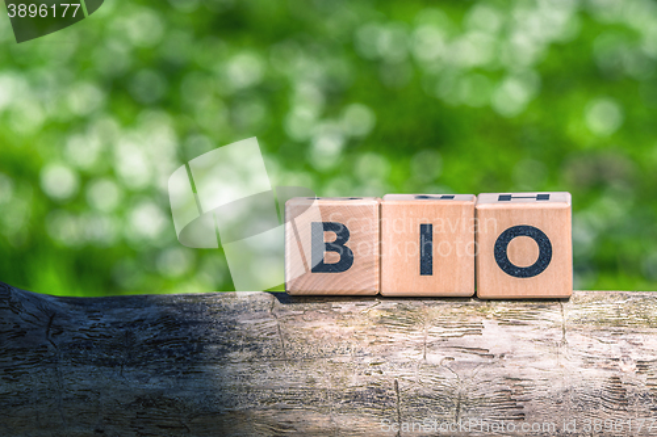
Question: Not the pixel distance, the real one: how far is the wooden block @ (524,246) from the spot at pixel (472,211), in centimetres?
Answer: 1.9cm

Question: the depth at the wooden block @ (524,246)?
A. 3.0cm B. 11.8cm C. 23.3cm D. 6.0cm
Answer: C.

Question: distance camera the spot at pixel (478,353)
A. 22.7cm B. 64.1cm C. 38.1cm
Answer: A.

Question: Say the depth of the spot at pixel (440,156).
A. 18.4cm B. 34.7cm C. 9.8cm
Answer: B.

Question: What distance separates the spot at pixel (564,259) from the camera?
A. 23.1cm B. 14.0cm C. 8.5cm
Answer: A.

